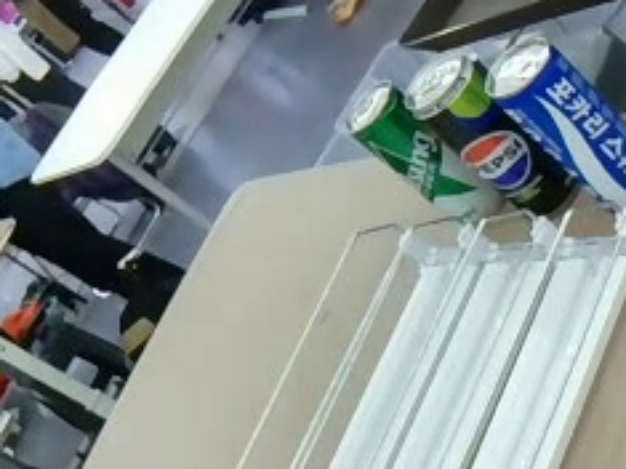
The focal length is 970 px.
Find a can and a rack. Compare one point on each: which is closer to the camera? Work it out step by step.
Can: pixel (539, 83), depth: about 57.9 cm
Rack: pixel (432, 449), depth: about 66.0 cm
Depths: 57.9 < 66.0
Closer to the camera: can
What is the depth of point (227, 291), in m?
1.057
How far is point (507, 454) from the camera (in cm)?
60.4
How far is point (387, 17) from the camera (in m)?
3.491
